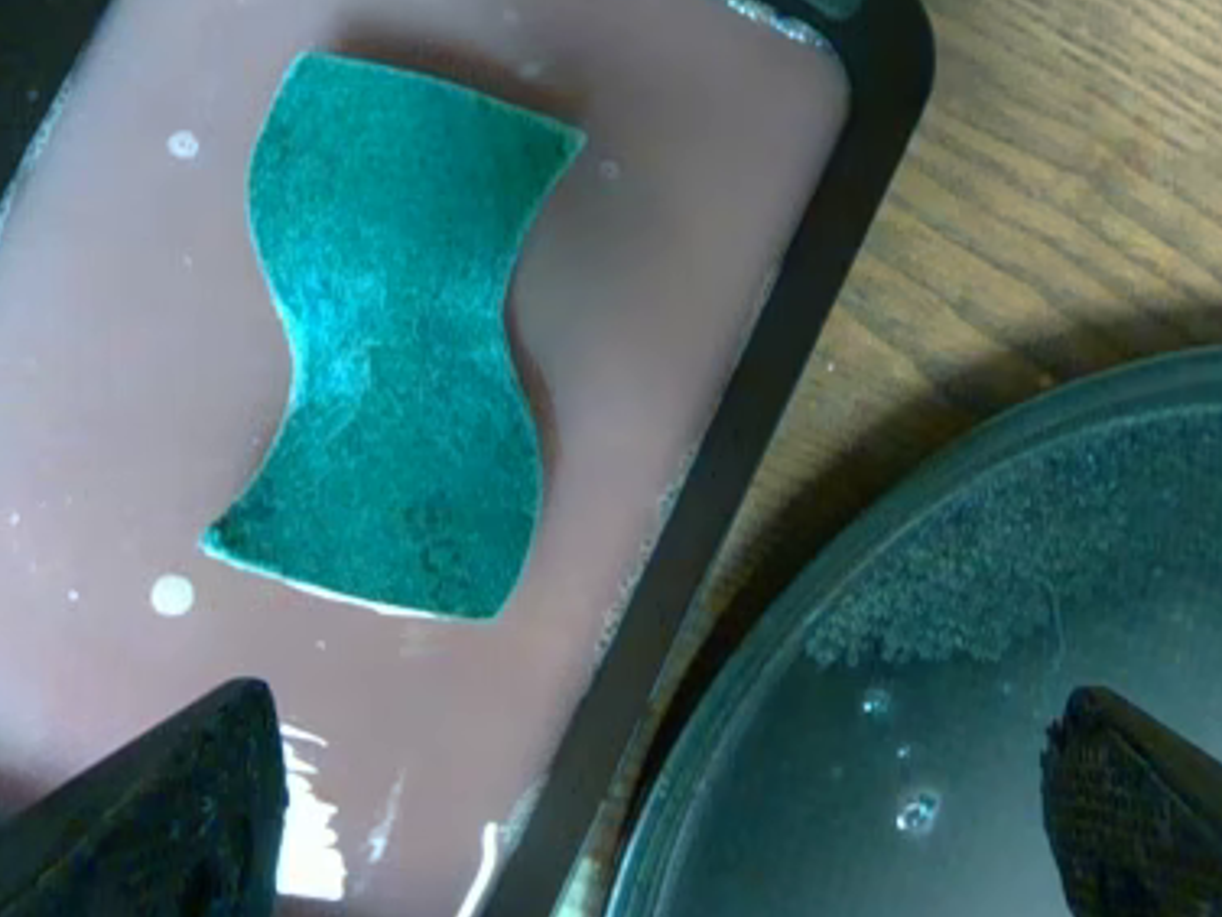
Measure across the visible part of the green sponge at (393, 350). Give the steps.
Actual span ~ 11.1 cm
Endpoints: (363, 599), (427, 79)
Span in pixels = sqrt((427 - 363)**2 + (599 - 79)**2) = 524 px
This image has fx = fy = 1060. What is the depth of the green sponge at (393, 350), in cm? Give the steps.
Depth = focal length * actual span / span in pixels = 1060 * 11.1 / 524 = 22.5 cm
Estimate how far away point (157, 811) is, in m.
0.075
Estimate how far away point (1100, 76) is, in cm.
28.1
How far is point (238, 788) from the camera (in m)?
0.089
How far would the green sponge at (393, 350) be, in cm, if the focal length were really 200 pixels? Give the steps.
Depth = focal length * actual span / span in pixels = 200 * 11.1 / 524 = 4.2 cm
